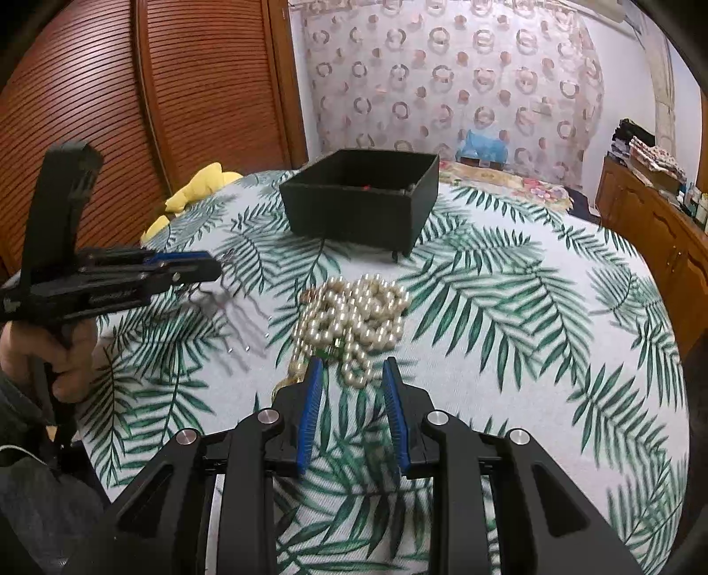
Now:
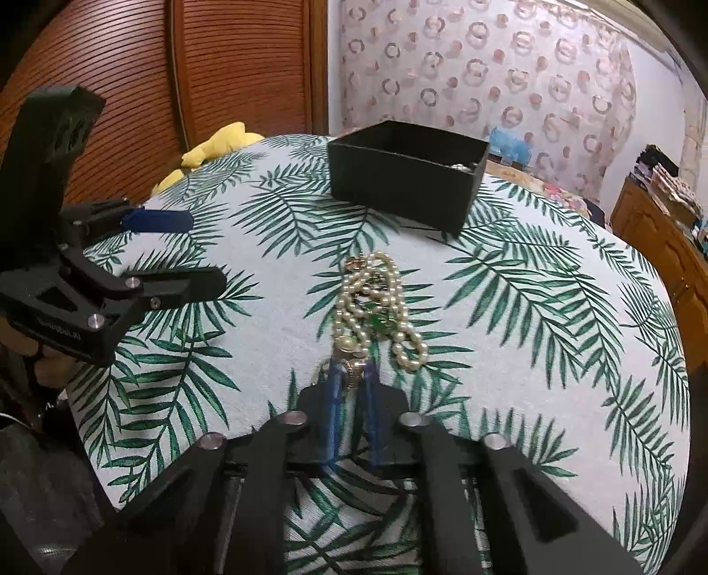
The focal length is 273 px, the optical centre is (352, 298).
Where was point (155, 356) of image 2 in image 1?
[149, 392]
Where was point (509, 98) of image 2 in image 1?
[479, 99]
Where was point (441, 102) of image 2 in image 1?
[413, 114]
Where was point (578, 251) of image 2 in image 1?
[541, 245]
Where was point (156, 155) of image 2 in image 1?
[141, 202]
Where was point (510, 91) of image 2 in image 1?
[478, 92]
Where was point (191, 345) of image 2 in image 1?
[177, 380]
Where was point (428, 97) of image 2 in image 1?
[399, 111]
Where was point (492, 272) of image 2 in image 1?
[441, 284]
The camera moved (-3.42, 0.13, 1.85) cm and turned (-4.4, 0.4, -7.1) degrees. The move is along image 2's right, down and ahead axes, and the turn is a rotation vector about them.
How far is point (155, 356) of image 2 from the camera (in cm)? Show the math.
In image 1: (149, 392)
Lens distortion: too large to triangulate
Depth by eye ≈ 13.7 cm
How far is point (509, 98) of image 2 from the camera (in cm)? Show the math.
In image 1: (479, 99)
Lens distortion: too large to triangulate
Depth by eye ≈ 127.8 cm
